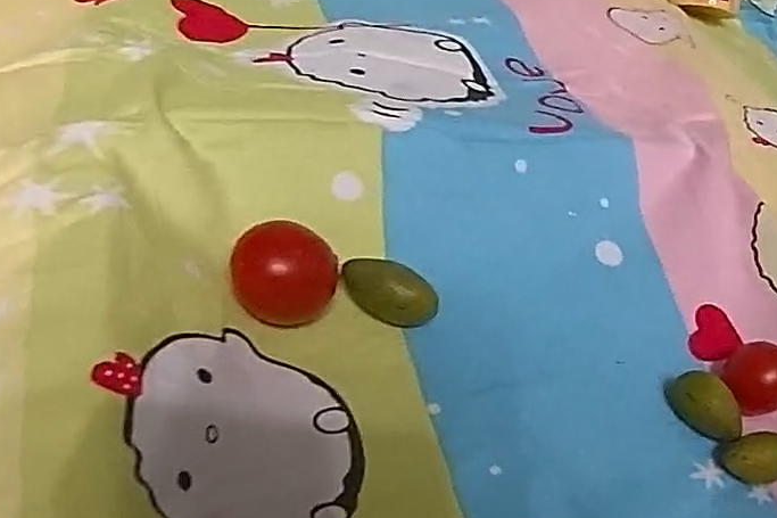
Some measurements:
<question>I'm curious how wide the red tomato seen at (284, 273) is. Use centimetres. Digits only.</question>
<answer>3.3</answer>
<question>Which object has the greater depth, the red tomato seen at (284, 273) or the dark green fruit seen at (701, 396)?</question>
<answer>dark green fruit</answer>
